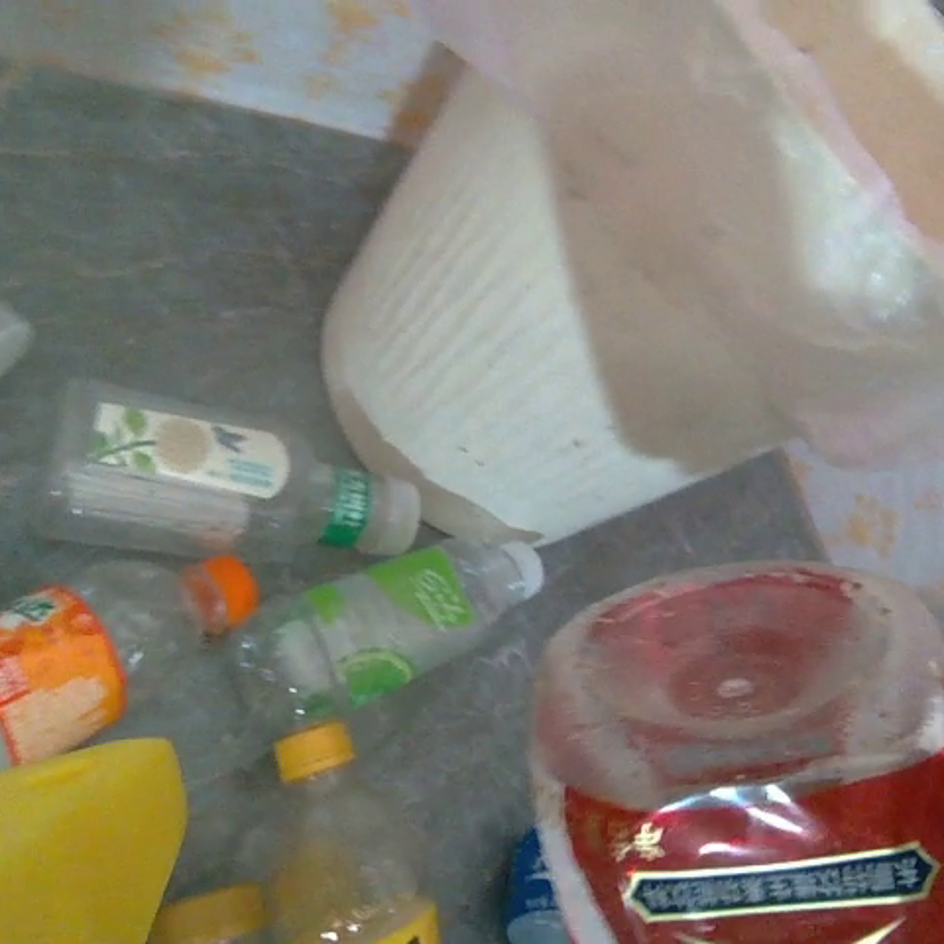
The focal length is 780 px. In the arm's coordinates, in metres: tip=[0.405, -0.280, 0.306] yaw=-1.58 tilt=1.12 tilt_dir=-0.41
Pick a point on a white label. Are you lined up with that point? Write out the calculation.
White label: at (152, 443)
Spot straight below the gripper: (89, 871)
Gap right in the image ≈ -0.028 m (measured in the arm's xy plane; from this camera angle, the point appears right of the landing spot)
Gap up in the image ≈ 0.151 m
Image right, in the arm's axes = (cos(yaw), sin(yaw)) = (cos(-1.58), sin(-1.58)) = (-0.009, -1.000)
Image up, in the arm's axes = (-sin(yaw), cos(yaw)) = (1.000, -0.009)
Move = gap right × image right + gap up × image up = -0.028 × (-0.009, -1.000) + 0.151 × (1.000, -0.009) = (0.151, 0.027) m
Target = tip + move = (0.405, -0.280) + (0.151, 0.027) = (0.556, -0.253) m
Length of the move = √(0.151² + 0.027²) = 0.153 m
Lined up (within 0.02 m)? 0.153 ≥ 0.02, so no
